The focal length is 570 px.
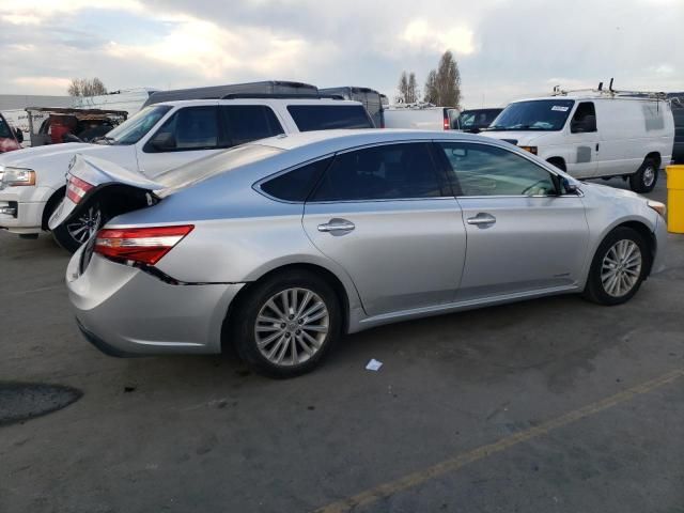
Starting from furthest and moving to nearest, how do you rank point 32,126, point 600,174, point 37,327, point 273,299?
point 32,126, point 600,174, point 37,327, point 273,299

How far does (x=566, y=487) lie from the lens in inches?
107

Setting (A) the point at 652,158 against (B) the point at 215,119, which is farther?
(A) the point at 652,158

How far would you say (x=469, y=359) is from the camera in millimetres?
4113

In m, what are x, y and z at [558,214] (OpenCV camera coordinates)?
(1.76, -0.34, 4.68)

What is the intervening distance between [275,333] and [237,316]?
0.93 feet

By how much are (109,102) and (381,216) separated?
84.4 feet

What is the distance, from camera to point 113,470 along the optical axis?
2904 millimetres

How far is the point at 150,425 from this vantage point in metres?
3.32

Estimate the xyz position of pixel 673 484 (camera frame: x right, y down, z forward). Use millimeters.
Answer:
(1564, 1075, 2709)

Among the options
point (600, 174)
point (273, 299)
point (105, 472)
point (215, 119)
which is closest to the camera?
point (105, 472)

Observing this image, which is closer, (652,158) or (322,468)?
(322,468)

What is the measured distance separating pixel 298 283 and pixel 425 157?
4.62ft

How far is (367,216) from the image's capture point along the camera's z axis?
12.8 feet

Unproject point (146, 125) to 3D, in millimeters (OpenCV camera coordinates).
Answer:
(-2610, -1752, 7691)

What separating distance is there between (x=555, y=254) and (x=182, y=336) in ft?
9.80

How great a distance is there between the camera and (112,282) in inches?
134

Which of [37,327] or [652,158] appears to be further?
[652,158]

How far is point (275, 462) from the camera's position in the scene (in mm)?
2961

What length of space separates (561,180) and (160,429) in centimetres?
361

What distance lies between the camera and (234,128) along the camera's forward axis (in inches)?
314

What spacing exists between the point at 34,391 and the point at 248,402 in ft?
4.81

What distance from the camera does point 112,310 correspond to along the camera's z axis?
338 cm
